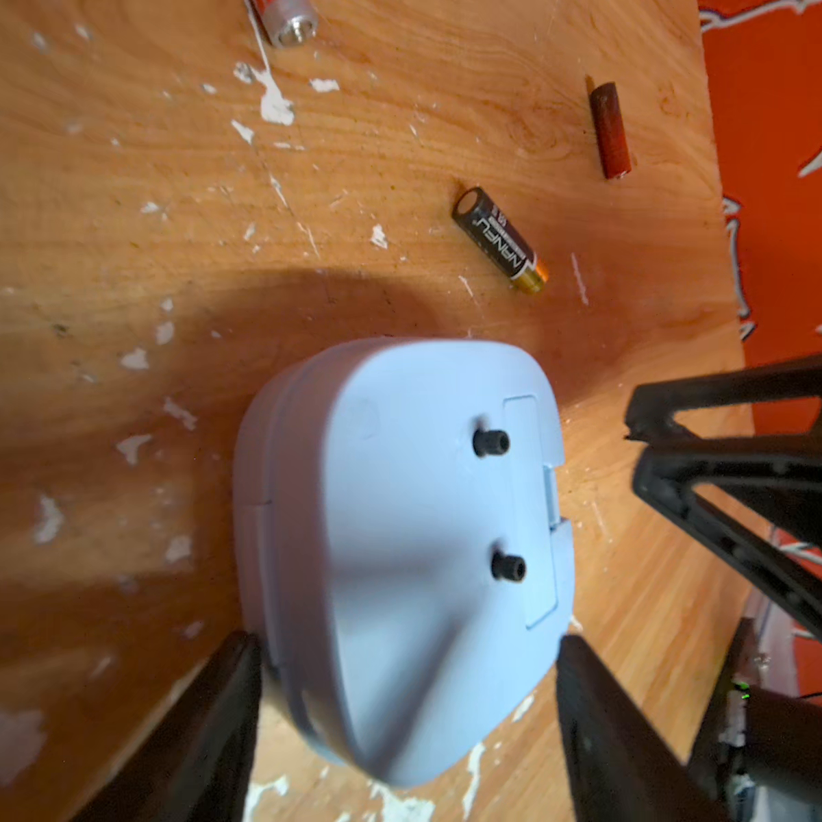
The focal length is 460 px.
<question>If the brown battery at (x=615, y=158) and the black-and-gold battery at (x=478, y=215) were accidentally swapped, on which side of the black-and-gold battery at (x=478, y=215) would the brown battery at (x=615, y=158) then be, left or right?</question>
<answer>left</answer>
<question>If this photo were flipped vertically, top to bottom, would the brown battery at (x=615, y=158) be on the right or left side of the black-and-gold battery at (x=478, y=215)?</question>
<answer>right</answer>
